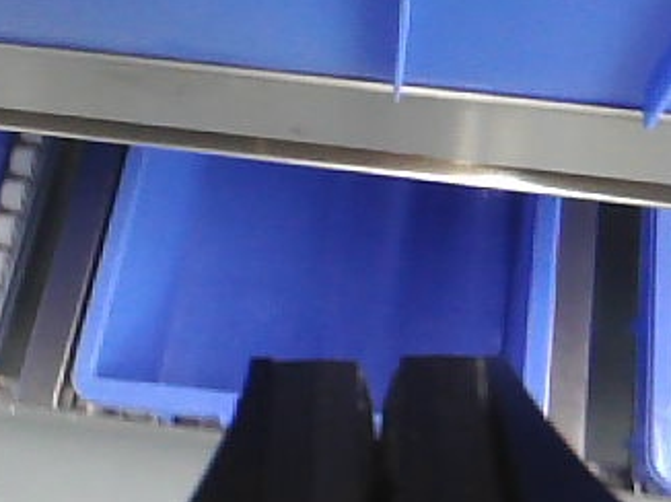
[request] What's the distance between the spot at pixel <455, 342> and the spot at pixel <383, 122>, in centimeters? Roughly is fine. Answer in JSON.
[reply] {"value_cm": 60}
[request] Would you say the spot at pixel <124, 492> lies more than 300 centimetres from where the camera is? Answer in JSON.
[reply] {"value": false}
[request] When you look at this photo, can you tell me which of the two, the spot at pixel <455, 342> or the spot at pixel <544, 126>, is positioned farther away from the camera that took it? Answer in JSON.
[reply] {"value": "spot at pixel <455, 342>"}
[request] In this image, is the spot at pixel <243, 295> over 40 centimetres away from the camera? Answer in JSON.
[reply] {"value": true}
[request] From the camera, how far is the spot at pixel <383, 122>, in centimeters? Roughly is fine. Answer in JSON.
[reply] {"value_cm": 40}
